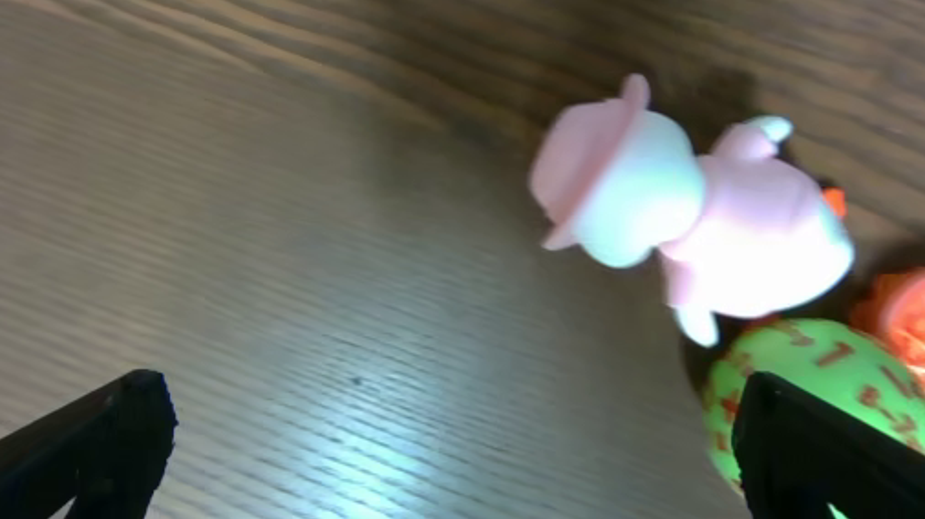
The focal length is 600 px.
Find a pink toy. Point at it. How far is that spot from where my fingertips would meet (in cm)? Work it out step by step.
Where the fingertips would meet: at (436, 403), depth: about 9.5 cm
Pink toy: at (733, 214), depth: about 18.1 cm
Forward = object depth - fingertip depth = 18.1 - 9.5 = 8.6 cm
Right of the fingertips: about 9.0 cm
Down from the fingertips: about -2.7 cm
Distance = sqrt(forward^2 + right^2 + down^2) = sqrt(8.6^2 + 9.0^2 + (-2.7)^2) = 12.7 cm
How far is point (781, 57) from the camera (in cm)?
22.8
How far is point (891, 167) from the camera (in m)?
0.23
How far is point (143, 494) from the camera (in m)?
0.09
